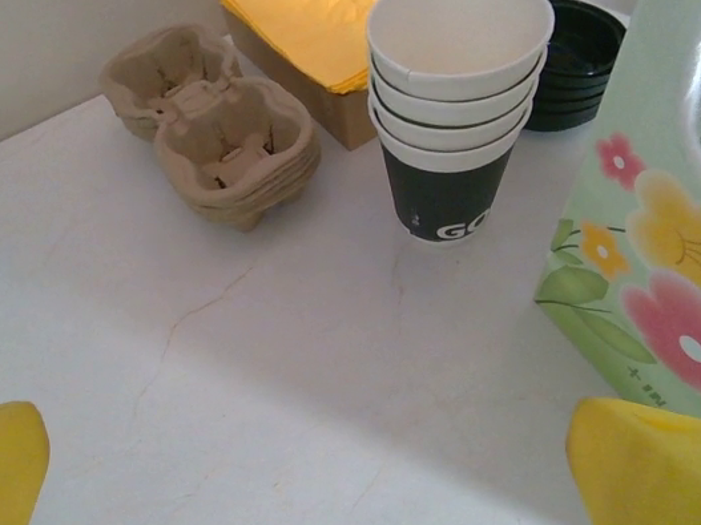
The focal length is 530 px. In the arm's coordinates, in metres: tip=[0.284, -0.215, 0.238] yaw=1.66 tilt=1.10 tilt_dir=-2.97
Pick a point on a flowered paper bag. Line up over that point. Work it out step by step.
Flowered paper bag: pixel (631, 283)
Spot straight below the gripper: below the picture
Error right in the picture ≈ 0.127 m
Error up in the picture ≈ 0.092 m
Picture right, in the arm's axes = (cos(yaw), sin(yaw)) = (cos(1.66), sin(1.66)) = (-0.089, 0.996)
Picture up, in the arm's axes = (-sin(yaw), cos(yaw)) = (-0.996, -0.089)
Move = error right × picture right + error up × picture up = 0.127 × (-0.089, 0.996) + 0.092 × (-0.996, -0.089) = (-0.103, 0.118) m
New position = tip + move = (0.284, -0.215) + (-0.103, 0.118) = (0.181, -0.097) m
Length of the move = √((-0.103)² + 0.118²) = 0.157 m
Lined up before the move (within 0.02 m)? 0.157 ≥ 0.02, so no
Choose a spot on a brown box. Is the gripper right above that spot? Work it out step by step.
Brown box: pixel (341, 113)
Spot straight below the gripper: below the picture
Error right in the picture ≈ 0.003 m
Error up in the picture ≈ 0.287 m
Picture right, in the arm's axes = (cos(yaw), sin(yaw)) = (cos(1.66), sin(1.66)) = (-0.089, 0.996)
Picture up, in the arm's axes = (-sin(yaw), cos(yaw)) = (-0.996, -0.089)
Move = error right × picture right + error up × picture up = 0.003 × (-0.089, 0.996) + 0.287 × (-0.996, -0.089) = (-0.286, -0.023) m
New position = tip + move = (0.284, -0.215) + (-0.286, -0.023) = (-0.002, -0.238) m
Length of the move = √((-0.286)² + (-0.023)²) = 0.287 m
Lined up (within 0.02 m)? 0.287 ≥ 0.02, so no
